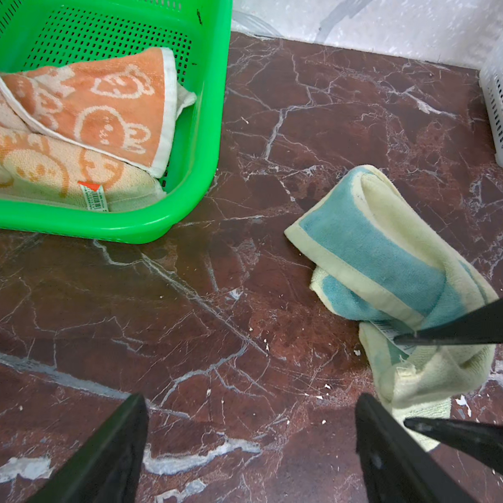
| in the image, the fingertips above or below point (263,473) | above |
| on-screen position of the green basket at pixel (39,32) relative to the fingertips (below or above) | above |
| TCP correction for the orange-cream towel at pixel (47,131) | 170 millimeters to the left / 64 millimeters up |
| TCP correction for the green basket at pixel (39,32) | 240 millimeters to the left / 152 millimeters up |
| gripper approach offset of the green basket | 338 millimeters |
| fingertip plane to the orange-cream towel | 198 millimeters |
